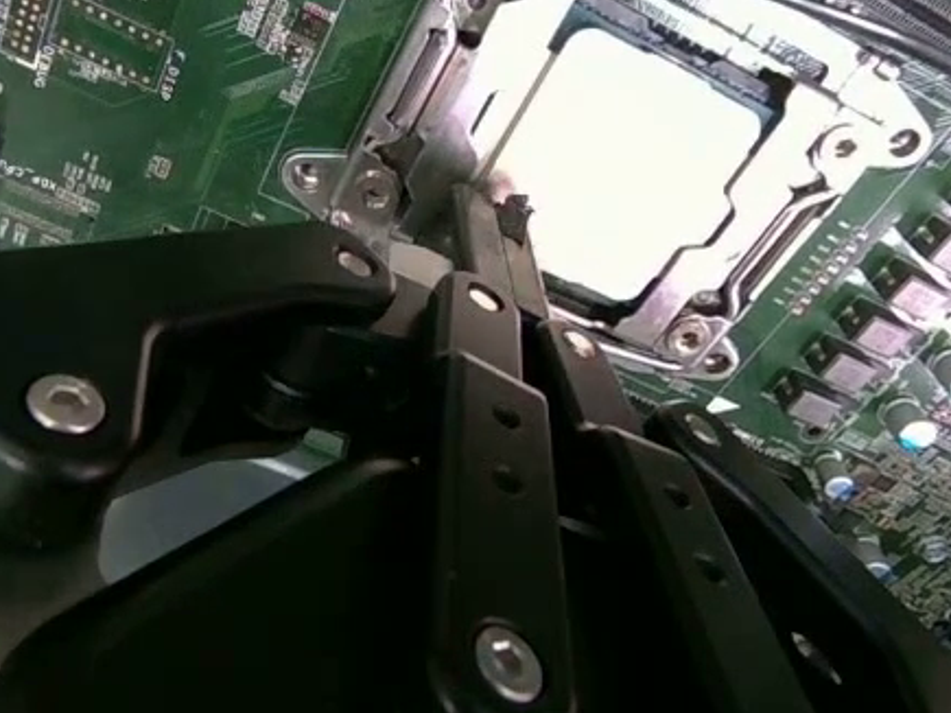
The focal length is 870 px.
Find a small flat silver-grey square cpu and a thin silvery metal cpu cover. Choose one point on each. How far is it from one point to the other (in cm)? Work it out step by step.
Small flat silver-grey square cpu: pixel (639, 165), depth ≈ 15.1 cm
Thin silvery metal cpu cover: pixel (847, 160), depth ≈ 15.1 cm
Offset in the image plane ≈ 3.7 cm
Depth offset = 15.1 − 15.1 = 0.0 cm
Total distance = √(offset in the image plane² + depth offset²) = √(3.7² + 0.0²) = 3.7 cm
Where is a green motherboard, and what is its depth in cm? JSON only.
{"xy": [36, 14], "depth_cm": 14.9}
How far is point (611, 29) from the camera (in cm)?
14.0
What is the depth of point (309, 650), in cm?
6.6
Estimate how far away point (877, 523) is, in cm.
20.6
